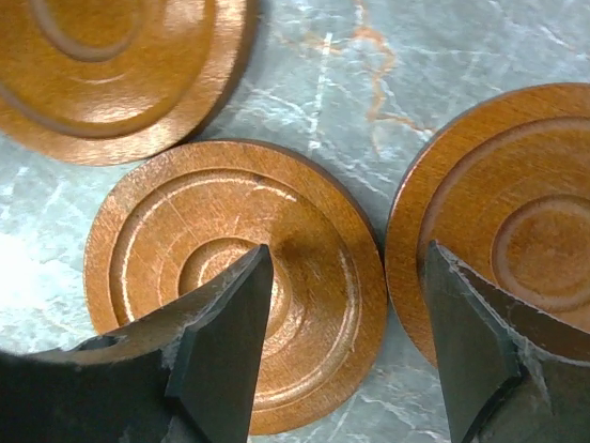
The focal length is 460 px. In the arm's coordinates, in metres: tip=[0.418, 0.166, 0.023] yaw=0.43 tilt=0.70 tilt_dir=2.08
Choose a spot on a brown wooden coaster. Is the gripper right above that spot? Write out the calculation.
Brown wooden coaster: pixel (567, 186)
Spot straight below the gripper: (349, 250)
Error right in the picture ≈ 0.069 m
Error up in the picture ≈ 0.022 m
Picture right, in the arm's axes = (cos(yaw), sin(yaw)) = (cos(0.43), sin(0.43)) = (0.909, 0.417)
Picture up, in the arm's axes = (-sin(yaw), cos(yaw)) = (-0.417, 0.909)
Move = error right × picture right + error up × picture up = 0.069 × (0.909, 0.417) + 0.022 × (-0.417, 0.909) = (0.054, 0.049) m
Goal = tip + move = (0.418, 0.166) + (0.054, 0.049) = (0.472, 0.215) m
Length of the move = √(0.054² + 0.049²) = 0.073 m
Lined up (within 0.02 m)? 0.073 ≥ 0.02, so no
